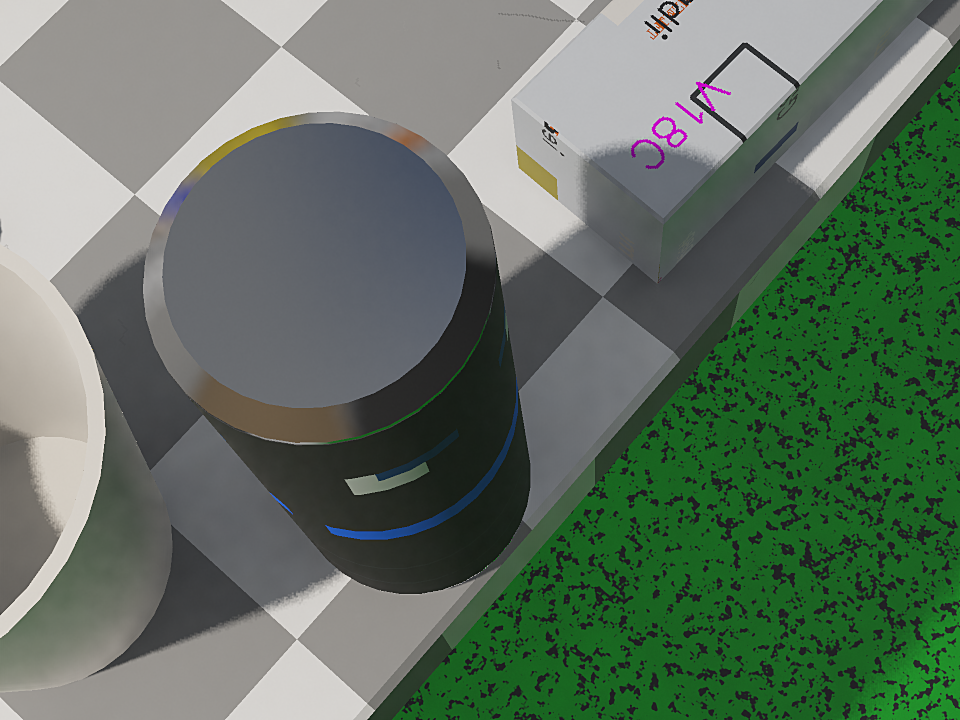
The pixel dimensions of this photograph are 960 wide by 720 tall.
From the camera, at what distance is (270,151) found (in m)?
0.233

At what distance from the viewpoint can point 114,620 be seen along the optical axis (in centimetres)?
31.5

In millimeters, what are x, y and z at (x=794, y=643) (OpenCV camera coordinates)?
(218, 196, 1072)

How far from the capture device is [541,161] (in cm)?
35.9

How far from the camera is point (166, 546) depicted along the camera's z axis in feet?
1.125

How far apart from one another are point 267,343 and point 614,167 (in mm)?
132

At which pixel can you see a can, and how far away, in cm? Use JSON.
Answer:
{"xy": [349, 342], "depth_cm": 22.2}

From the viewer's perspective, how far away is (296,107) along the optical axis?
1.267ft

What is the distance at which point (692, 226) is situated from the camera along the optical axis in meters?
0.351

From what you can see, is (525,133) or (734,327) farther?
(734,327)

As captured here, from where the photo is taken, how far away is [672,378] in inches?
14.50

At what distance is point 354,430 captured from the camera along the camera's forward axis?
0.221m

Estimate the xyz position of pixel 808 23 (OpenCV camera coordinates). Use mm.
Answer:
(73, -74, 342)

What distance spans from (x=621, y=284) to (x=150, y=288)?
15.8 centimetres

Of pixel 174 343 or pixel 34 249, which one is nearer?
pixel 174 343

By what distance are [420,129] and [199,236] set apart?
0.160m

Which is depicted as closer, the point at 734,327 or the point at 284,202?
the point at 284,202

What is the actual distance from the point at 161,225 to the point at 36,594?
0.068m
